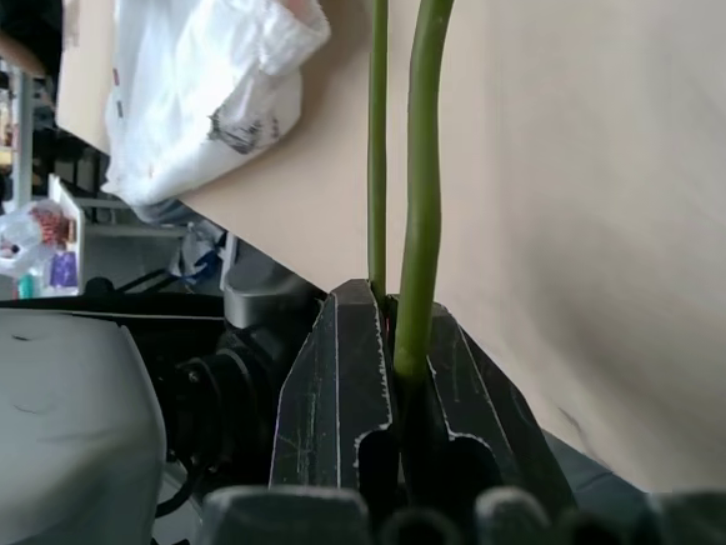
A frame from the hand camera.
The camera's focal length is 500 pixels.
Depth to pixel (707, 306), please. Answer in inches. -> Estimated at 3.6 inches.
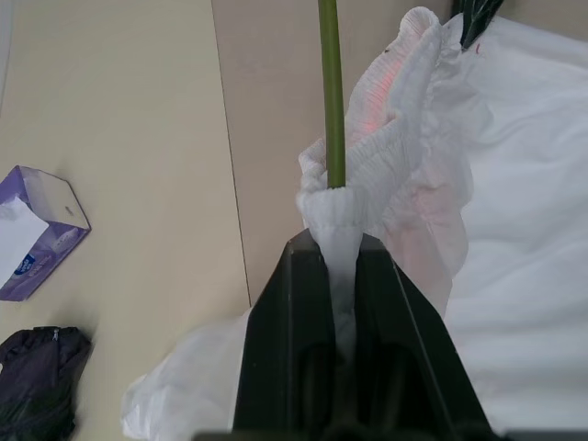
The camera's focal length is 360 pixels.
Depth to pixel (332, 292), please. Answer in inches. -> Estimated at 2.8 inches.
